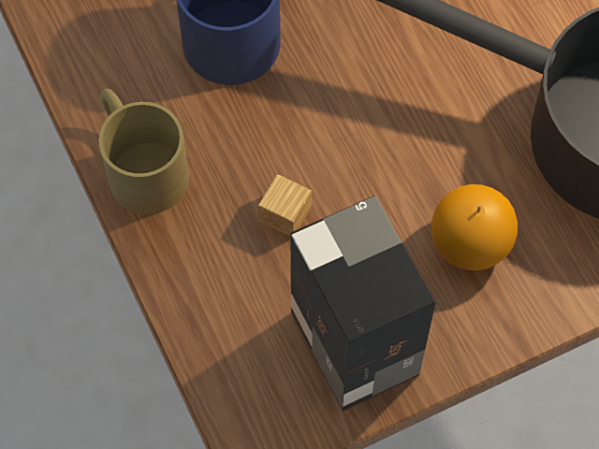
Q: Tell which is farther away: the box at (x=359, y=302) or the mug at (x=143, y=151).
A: the mug
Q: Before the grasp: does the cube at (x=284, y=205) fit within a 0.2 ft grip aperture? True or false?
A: true
